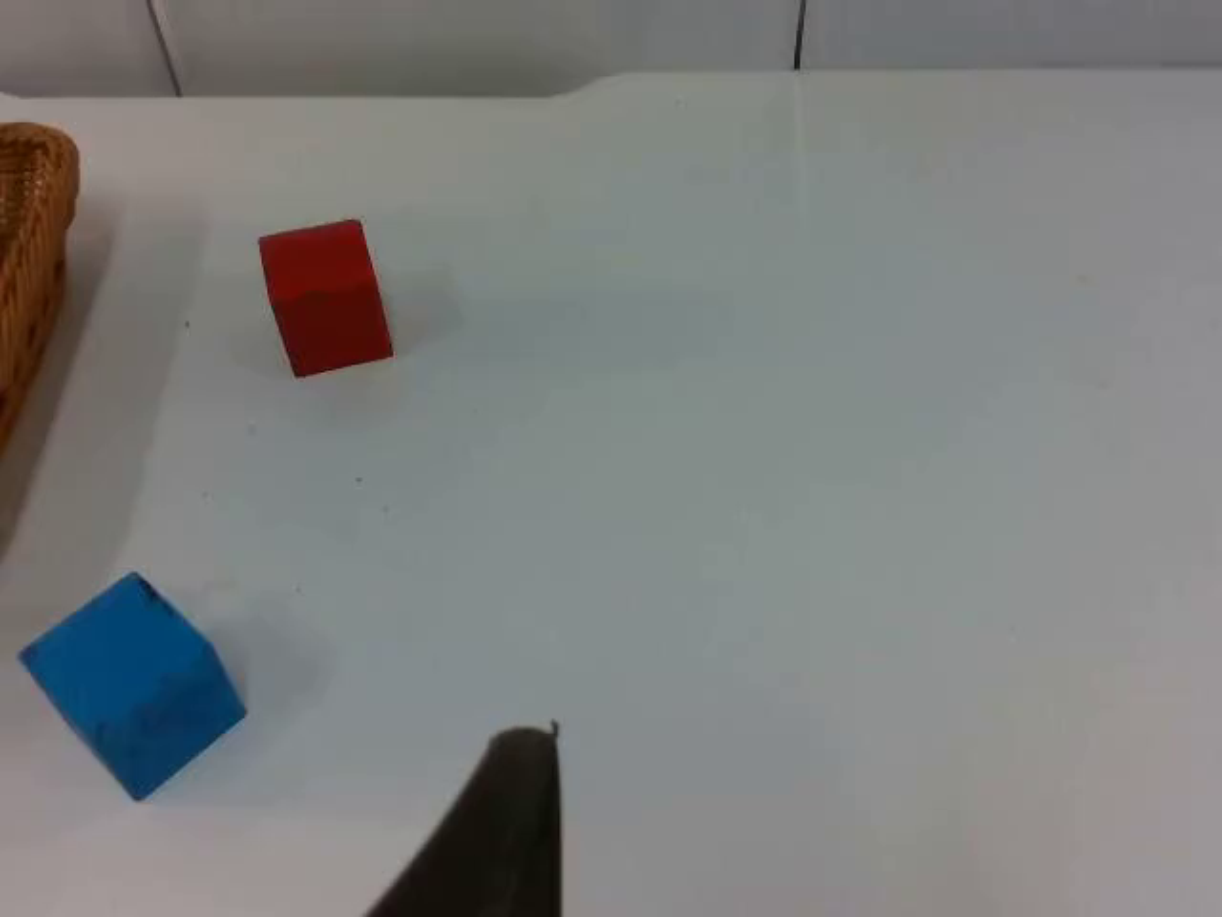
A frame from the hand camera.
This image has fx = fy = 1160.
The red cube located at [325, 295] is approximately 47 mm in width.
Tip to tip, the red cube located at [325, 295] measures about 66 mm.
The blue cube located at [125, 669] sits 403 mm from the camera.
